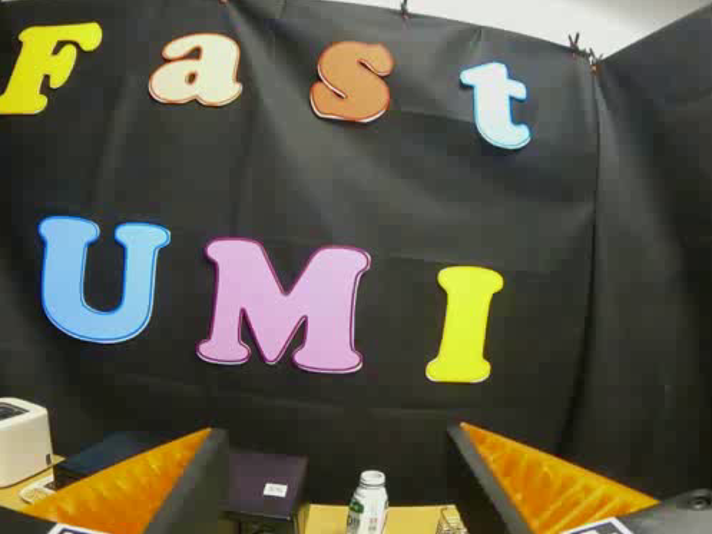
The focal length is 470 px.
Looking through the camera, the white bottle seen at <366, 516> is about 62.5 cm away.
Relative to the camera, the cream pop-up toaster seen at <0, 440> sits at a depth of 59.9 cm.
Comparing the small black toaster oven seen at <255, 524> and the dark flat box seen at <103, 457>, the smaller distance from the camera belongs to the small black toaster oven.
